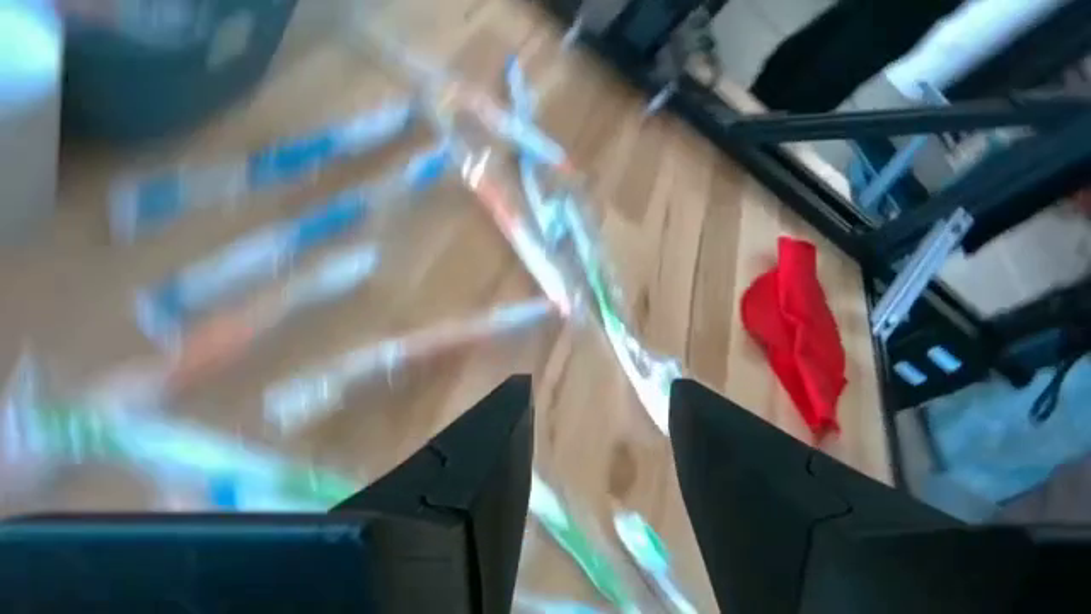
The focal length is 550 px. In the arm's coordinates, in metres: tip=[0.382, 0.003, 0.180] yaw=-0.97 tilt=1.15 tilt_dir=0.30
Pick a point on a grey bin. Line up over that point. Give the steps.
Grey bin: pixel (161, 67)
Spot straight below the gripper: (344, 589)
Gap right in the picture ≈ -0.135 m
Gap up in the picture ≈ 0.158 m
Picture right, in the arm's axes = (cos(yaw), sin(yaw)) = (cos(-0.97), sin(-0.97)) = (0.565, -0.825)
Picture up, in the arm's axes = (-sin(yaw), cos(yaw)) = (0.825, 0.565)
Move = gap right * picture right + gap up * picture up = -0.135 * (0.565, -0.825) + 0.158 * (0.825, 0.565) = (0.054, 0.201) m
New position = tip + move = (0.382, 0.003) + (0.054, 0.201) = (0.436, 0.204) m
Length of the move = sqrt(0.054^2 + 0.201^2) = 0.208 m
Already lined up (within 0.02 m)? 0.208 >= 0.02, so no
